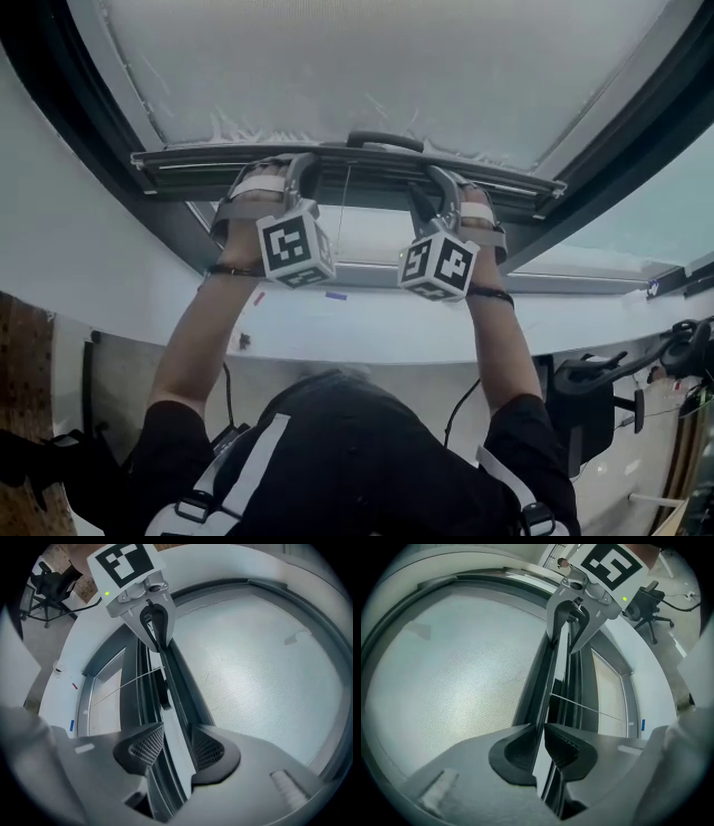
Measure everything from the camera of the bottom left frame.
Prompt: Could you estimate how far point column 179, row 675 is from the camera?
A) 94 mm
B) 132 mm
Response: B

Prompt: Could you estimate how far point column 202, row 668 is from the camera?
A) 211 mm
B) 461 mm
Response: A

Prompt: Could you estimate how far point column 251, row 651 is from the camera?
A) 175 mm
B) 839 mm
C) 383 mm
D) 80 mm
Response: A

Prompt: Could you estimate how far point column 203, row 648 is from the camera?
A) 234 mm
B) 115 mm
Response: A

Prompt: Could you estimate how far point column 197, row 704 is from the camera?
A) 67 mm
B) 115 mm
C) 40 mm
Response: B

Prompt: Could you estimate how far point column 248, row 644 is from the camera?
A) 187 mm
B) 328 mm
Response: A

